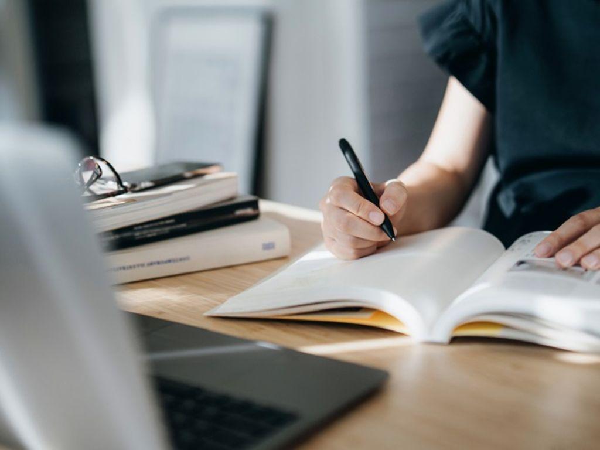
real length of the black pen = 0.13m
